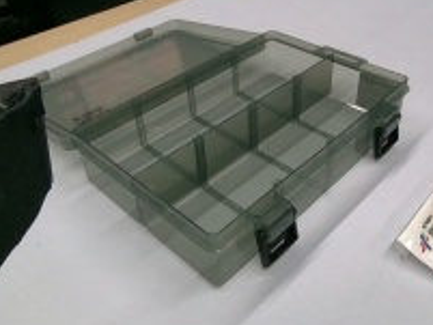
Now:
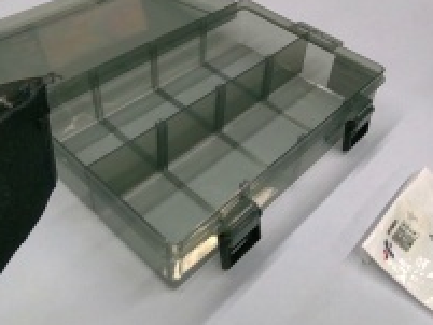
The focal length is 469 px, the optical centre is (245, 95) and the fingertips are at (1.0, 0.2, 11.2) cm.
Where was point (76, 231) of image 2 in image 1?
[125, 241]
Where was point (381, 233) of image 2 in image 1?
[416, 228]
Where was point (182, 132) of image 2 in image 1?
[220, 152]
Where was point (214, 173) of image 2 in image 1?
[251, 184]
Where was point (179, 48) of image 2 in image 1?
[214, 78]
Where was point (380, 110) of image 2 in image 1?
[409, 120]
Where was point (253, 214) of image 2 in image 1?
[287, 211]
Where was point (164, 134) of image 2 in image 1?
[202, 150]
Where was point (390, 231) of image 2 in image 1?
[426, 226]
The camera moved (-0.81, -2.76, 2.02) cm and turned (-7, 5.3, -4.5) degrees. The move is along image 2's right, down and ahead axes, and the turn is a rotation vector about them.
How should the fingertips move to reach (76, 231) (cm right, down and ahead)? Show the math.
In image 1: (125, 241)
Lens distortion: small
Corrected for the turn = (125, 241) rotated by (7, -5.3, 4.5) degrees = (73, 172)
Shift in y = 172 - 231 = -59 px
Pixels from centre = 172 - 95 = 77 px
Depth = (focal length · move down - pixels from centre · move ahead) / shift = (469 · (-2.76) - 77 · 2.02) / (-59) = (-1294.44 - 155.54) / (-59) = -1449.98 / (-59) = 24.6 cm
Right of the camera = (x - centre x) · depth / focal length = (76 - 245) · 24.6 / 469 = -8.9 cm
Down from the camera = (y - centre y) · depth / focal length = (231 - 95) · 24.6 / 469 = 7.1 cm
Offset = (right, down, depth) - fingertips = (-8.9, 7.1, 24.6) - (1.0, 0.2, 11.2) = (-9.9, 6.9, 13.4) cm
Between the fingers? no
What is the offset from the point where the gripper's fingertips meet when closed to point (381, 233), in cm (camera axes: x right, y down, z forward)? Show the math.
In image 1: (416, 228)
Lens distortion: small
Corrected for the turn = (416, 228) rotated by (7, -5.3, 4.5) degrees = (356, 176)
Shift in y = 176 - 233 = -57 px
Pixels from centre = 176 - 95 = 81 px
Depth = (focal length · move down - pixels from centre · move ahead) / shift = (469 · (-2.76) - 81 · 2.02) / (-57) = (-1294.44 - 163.62) / (-57) = -1458.06 / (-57) = 25.6 cm
Right of the camera = (x - centre x) · depth / focal length = (381 - 245) · 25.6 / 469 = 7.4 cm
Down from the camera = (y - centre y) · depth / focal length = (233 - 95) · 25.6 / 469 = 7.5 cm
Offset = (right, down, depth) - fingertips = (7.4, 7.5, 25.6) - (1.0, 0.2, 11.2) = (6.4, 7.3, 14.4) cm
Between the fingers? no
